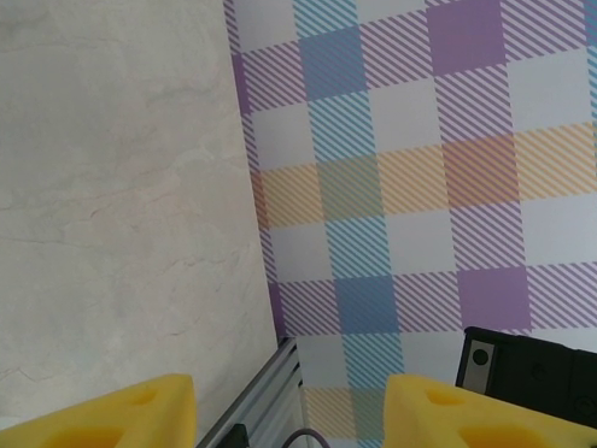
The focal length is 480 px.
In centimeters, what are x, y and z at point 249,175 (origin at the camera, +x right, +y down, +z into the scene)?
(-6.7, -6.7, 64.3)

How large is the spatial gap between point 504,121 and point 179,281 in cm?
44.9

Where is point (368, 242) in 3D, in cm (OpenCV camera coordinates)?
(10.1, 2.7, 69.0)

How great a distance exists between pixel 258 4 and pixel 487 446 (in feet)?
2.31

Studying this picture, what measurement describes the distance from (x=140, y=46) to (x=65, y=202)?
0.606 feet

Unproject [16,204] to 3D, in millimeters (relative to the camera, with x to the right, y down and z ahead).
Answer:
(-182, -13, 299)

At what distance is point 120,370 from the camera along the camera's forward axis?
0.38 meters

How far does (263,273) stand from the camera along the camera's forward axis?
0.66 metres

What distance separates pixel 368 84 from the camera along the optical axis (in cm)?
65.1

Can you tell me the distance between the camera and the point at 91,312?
1.150ft

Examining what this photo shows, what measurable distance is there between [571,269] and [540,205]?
92mm

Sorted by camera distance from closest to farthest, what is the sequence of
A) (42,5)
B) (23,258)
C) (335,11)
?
(23,258), (42,5), (335,11)

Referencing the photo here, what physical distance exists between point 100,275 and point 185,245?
0.12 metres

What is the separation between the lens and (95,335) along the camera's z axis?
354mm

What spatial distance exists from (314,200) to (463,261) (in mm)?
226

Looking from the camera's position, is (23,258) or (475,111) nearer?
(23,258)

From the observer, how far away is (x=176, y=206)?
472 mm

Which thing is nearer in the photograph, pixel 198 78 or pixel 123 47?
pixel 123 47

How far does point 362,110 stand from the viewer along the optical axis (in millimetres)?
659

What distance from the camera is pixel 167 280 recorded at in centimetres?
44.5

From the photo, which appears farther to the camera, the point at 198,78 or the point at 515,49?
the point at 515,49

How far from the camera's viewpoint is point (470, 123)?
0.62 meters

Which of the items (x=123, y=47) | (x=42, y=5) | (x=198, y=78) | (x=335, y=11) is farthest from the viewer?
(x=335, y=11)
